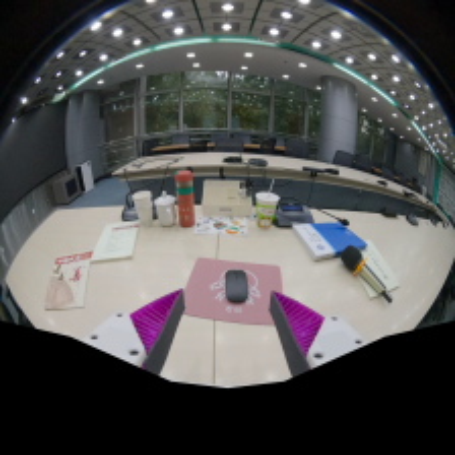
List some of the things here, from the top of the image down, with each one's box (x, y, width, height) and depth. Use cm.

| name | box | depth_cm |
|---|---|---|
| black microphone | [303, 167, 36, 10] | 173.0 |
| red thermos bottle | [175, 171, 20, 57] | 61.8 |
| beige box | [201, 179, 51, 38] | 81.0 |
| white ceramic mug | [154, 191, 23, 37] | 65.4 |
| white paper cup | [132, 191, 20, 37] | 64.1 |
| green and white cup | [256, 193, 24, 37] | 64.1 |
| paper booklet | [195, 215, 53, 21] | 72.9 |
| paper booklet | [91, 221, 47, 41] | 59.8 |
| blue book | [292, 223, 74, 37] | 60.7 |
| black microphone | [341, 246, 51, 57] | 47.1 |
| pink mouse pad | [185, 258, 97, 67] | 44.7 |
| black computer mouse | [225, 270, 23, 33] | 45.4 |

